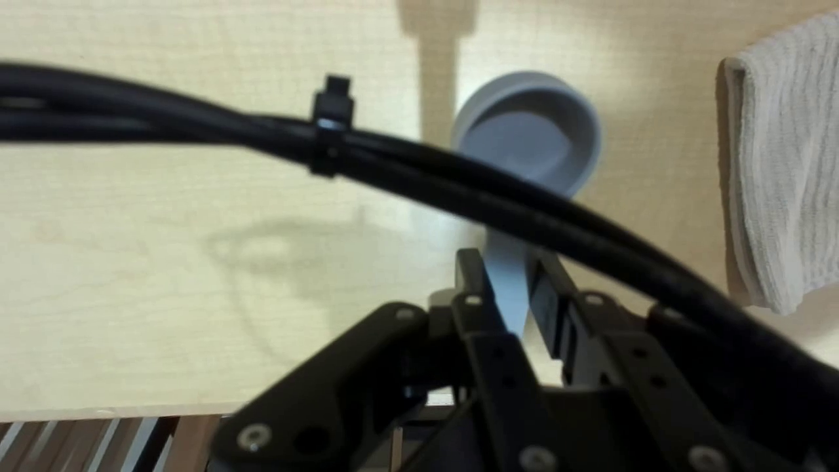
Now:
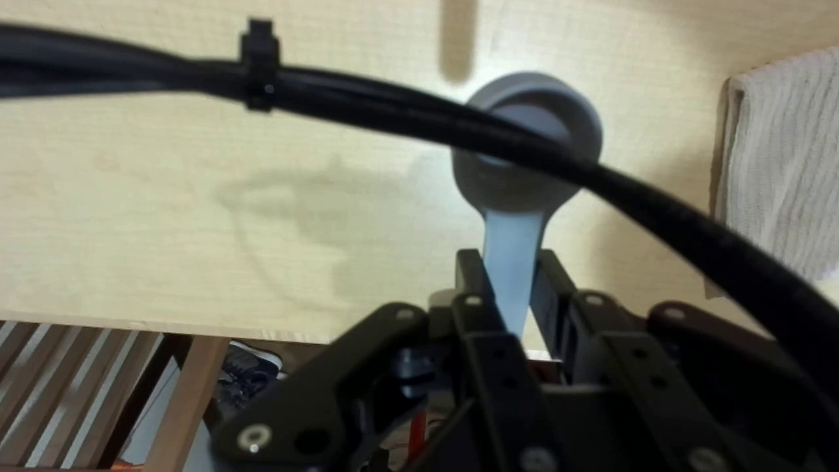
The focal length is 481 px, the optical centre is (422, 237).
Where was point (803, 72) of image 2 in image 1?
[807, 40]
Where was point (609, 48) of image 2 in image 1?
[587, 40]
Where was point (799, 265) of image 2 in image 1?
[833, 259]
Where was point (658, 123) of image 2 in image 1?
[653, 118]
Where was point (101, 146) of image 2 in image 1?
[40, 215]
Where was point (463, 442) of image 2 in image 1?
on the gripper
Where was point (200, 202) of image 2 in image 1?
[157, 265]
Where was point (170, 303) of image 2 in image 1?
[138, 384]
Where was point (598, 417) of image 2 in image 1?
on the gripper
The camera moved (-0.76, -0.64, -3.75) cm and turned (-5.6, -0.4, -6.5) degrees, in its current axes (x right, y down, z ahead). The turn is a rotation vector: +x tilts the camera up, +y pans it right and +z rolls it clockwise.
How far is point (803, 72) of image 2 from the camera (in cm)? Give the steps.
Same point in image 1: (807, 40)
Lens distortion: small
With the camera's turn undone = (807, 40) rotated by (5.6, 0.4, 6.5) degrees = (853, 30)
Parallax in x = 853 − 803 = 50 px
Pixels from centre = 853 − 422 = 431 px
Depth = (focal length × move right − pixels from centre × move ahead) / parallax = (481 × (-0.76) − 431 × (-3.75)) / 50 = (-365.56 − (-1616.25)) / 50 = 1250.69 / 50 = 25.0 cm
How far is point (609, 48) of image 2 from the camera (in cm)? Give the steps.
Same point in image 1: (587, 40)
Lens distortion: small
With the camera's turn undone = (587, 40) rotated by (5.6, 0.4, 6.5) degrees = (623, 4)
Parallax in y = 4 − 48 = -44 px
Pixels from centre = 4 − 237 = -233 px
Depth = (focal length × move down − pixels from centre × move ahead) / parallax = (481 × (-0.64) − (-233) × (-3.75)) / (-44) = (-307.84 − 873.75) / (-44) = -1181.59 / (-44) = 26.9 cm
